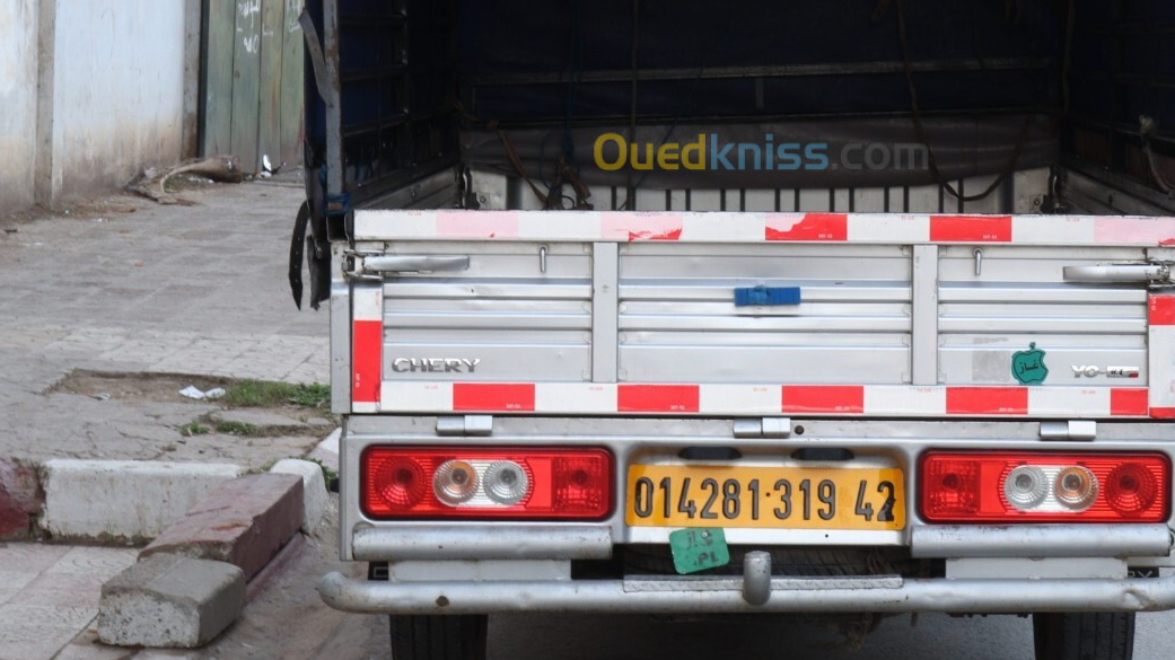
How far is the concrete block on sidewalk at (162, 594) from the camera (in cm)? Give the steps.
Opposite edges: (99, 598), (244, 605)
Physical span ≈ 36.8 cm
Apparent span = √((244 − 99)² + (605 − 598)²) = 145 px
Focal length ≈ 1860 px
Depth = focal length × physical span ÷ apparent span = 1860 × 36.8 ÷ 145 = 472.1 cm
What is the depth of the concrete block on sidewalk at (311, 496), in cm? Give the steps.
Opposite edges: (279, 460), (317, 530)
Physical span ≈ 25.9 cm
Apparent span = √((317 − 279)² + (530 − 460)²) = 80 px
Depth = focal length × physical span ÷ apparent span = 1860 × 25.9 ÷ 80 = 602.2 cm
